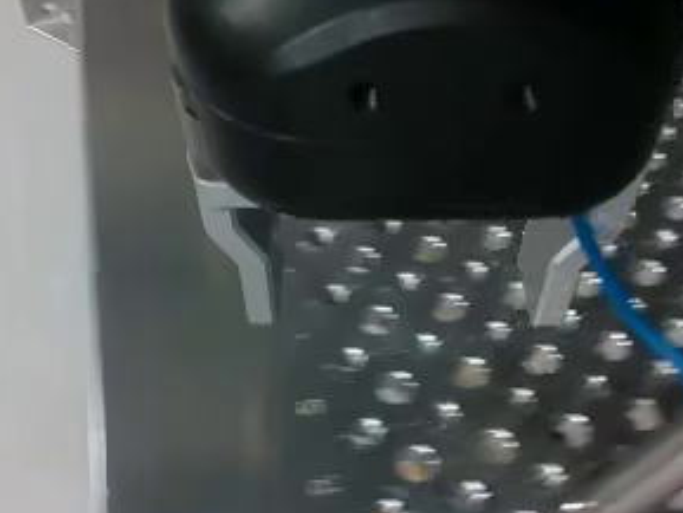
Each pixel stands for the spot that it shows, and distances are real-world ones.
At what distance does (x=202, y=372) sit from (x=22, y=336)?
0.093 meters

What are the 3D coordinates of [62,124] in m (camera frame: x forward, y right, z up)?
(0.302, -0.116, 0.055)

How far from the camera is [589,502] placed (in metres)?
0.169

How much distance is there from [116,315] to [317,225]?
6.1 cm

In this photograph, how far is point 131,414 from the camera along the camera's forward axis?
174 mm

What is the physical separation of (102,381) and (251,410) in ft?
0.123

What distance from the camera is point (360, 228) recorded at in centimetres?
20.9

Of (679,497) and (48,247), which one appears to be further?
(48,247)

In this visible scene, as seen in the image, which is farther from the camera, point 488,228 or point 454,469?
point 488,228

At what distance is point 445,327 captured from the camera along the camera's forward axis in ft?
0.634

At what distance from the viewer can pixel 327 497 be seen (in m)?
0.166

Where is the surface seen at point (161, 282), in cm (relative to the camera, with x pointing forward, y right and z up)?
(19.5, -4.9, -0.7)

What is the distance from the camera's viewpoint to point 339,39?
73 millimetres

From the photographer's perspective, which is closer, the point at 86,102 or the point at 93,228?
the point at 93,228

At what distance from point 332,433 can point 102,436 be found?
0.179 feet

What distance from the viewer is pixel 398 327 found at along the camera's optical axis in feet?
0.631

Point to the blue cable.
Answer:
(670,348)

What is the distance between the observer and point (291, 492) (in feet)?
0.544
